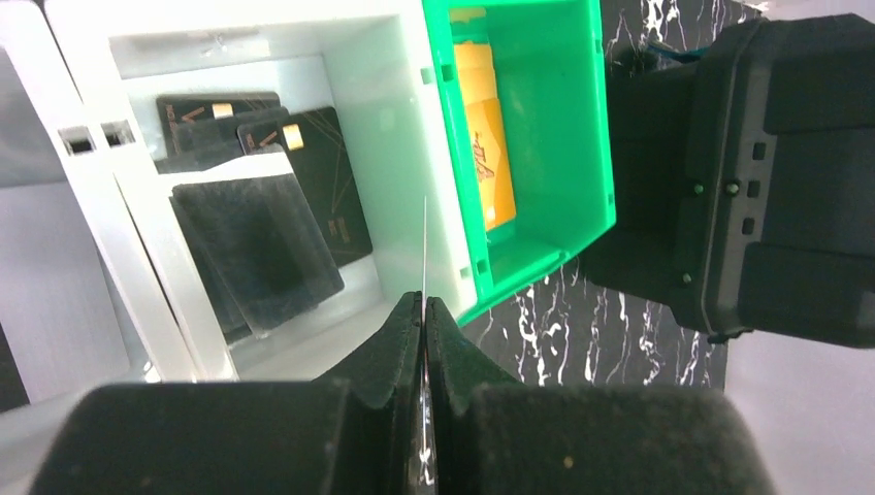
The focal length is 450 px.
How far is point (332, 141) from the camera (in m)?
0.239
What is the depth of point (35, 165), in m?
0.171
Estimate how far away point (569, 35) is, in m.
0.248
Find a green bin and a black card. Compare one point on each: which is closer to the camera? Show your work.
Green bin: pixel (542, 33), depth ≈ 26.0 cm
Black card: pixel (184, 108), depth ≈ 19.6 cm
Compare the depths: 19.6 < 26.0
Closer: black card
